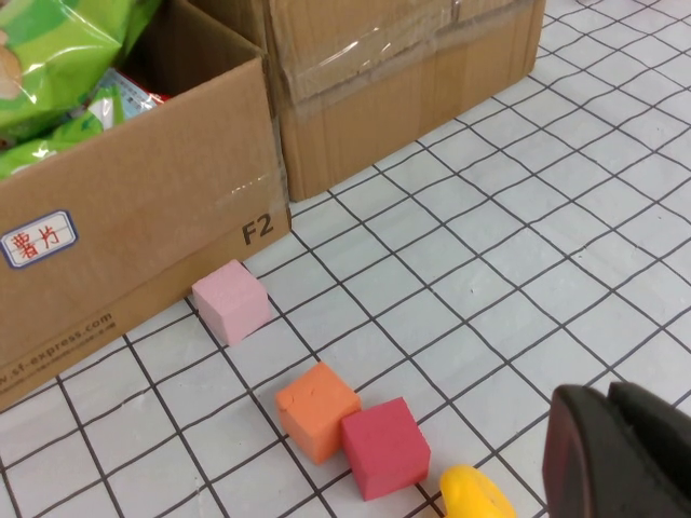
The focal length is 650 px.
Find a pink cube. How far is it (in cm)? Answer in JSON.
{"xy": [231, 299], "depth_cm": 43.0}
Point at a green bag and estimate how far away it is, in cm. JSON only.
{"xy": [58, 43], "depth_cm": 36.2}
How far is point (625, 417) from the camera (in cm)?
9.6
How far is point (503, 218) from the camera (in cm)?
50.3
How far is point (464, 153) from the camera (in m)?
0.560
